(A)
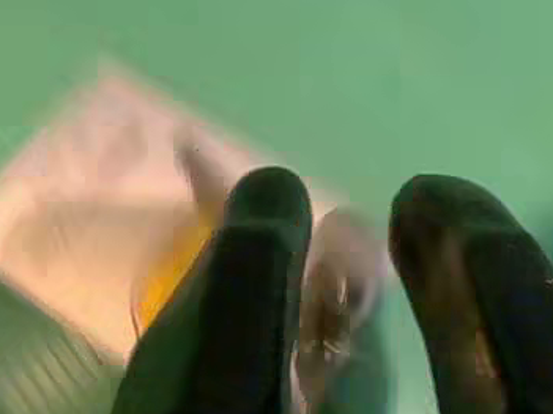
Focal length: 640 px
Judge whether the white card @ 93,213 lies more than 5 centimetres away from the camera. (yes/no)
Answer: Yes.
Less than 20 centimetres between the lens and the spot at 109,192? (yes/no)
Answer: Yes.
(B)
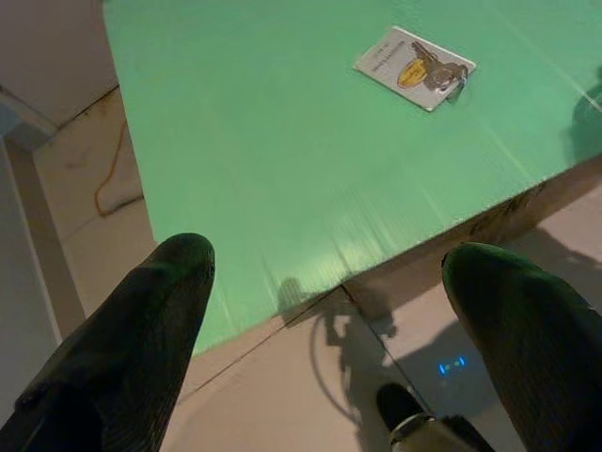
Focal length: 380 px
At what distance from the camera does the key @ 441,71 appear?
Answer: Along the camera's viewing axis, the key @ 441,71 is 28.2 centimetres out.
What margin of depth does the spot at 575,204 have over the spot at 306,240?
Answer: Relative to the camera, the spot at 575,204 is deeper than the spot at 306,240 by 43.1 centimetres.
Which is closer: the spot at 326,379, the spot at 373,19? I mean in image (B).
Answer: Between the spot at 373,19 and the spot at 326,379, the nearer to the camera turns out to be the spot at 373,19.
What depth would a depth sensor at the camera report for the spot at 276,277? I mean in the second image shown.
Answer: The spot at 276,277 sits 26.0 centimetres from the camera.
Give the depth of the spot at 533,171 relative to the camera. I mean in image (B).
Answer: Looking through the camera, the spot at 533,171 is about 23.7 centimetres away.
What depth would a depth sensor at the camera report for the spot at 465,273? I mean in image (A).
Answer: The estimated depth of the spot at 465,273 from the camera is 7.3 centimetres.
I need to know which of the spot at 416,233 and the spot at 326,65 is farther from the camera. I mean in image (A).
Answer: Seen from the camera, of the spot at 416,233 and the spot at 326,65 the further one is the spot at 326,65.
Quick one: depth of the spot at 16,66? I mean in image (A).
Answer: The z-distance from the camera to the spot at 16,66 is 14.0 centimetres.
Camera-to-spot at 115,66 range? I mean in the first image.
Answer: The distance between the lens and the spot at 115,66 is 14.1 centimetres.
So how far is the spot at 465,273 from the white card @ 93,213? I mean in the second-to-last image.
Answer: Between the spot at 465,273 and the white card @ 93,213, the distance is 7.8 centimetres.
